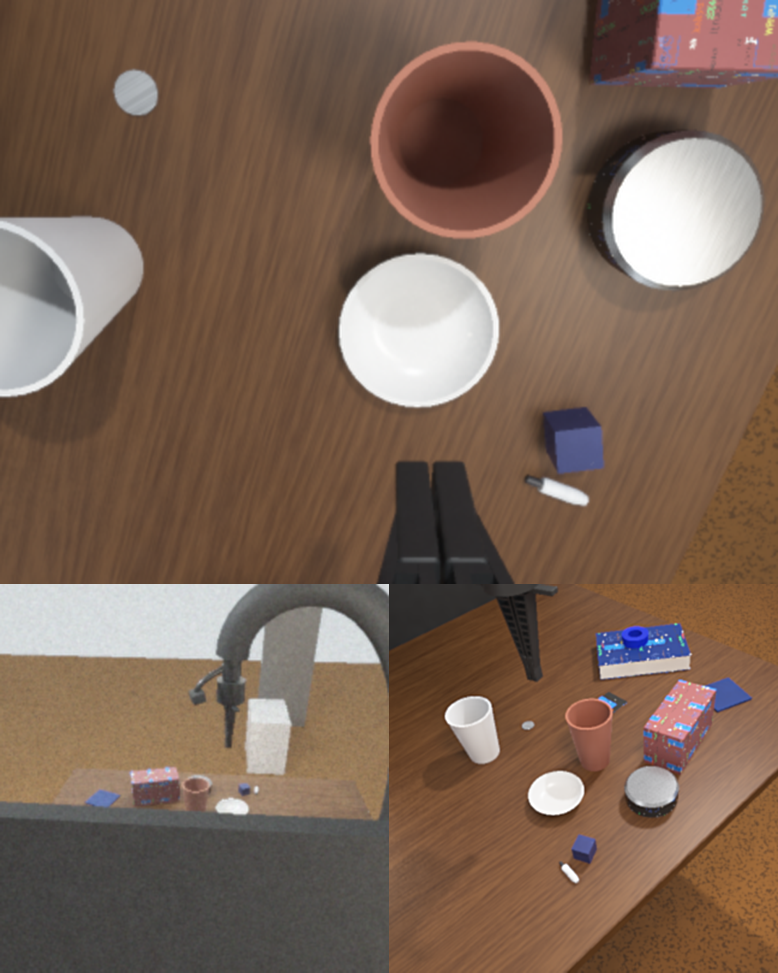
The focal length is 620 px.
Query: What is the depth value of the coin at pixel [136, 93]? A rough figure will do. Reply in plain English.
Result: About 13 inches from the camera.
Query: Could you tell me how far apart the coin at pixel [136, 93] and the bowl at pixel [418, 330] really are? A rough figure will do. Reply in plain English.
Result: ~8 inches
Query: Of the plug at pixel [558, 489] and the can at pixel [676, 208], which lies nearer to the camera? Reply in plain English.
Result: The can is closest.
Query: How far from the camera would you say the surface at [564, 236] is? A rough figure will do. Reply in plain English.
Result: Somewhere near 14 inches.
Query: Depth estimate for the bowl at pixel [418, 330], please. A rough figure will do. Reply in plain English.
Result: 15 inches, roughly.
Query: Give the depth of the block at pixel [573, 439] relative to the camera. A rough figure will do. Reply in plain English.
Result: Looks like 14 inches.
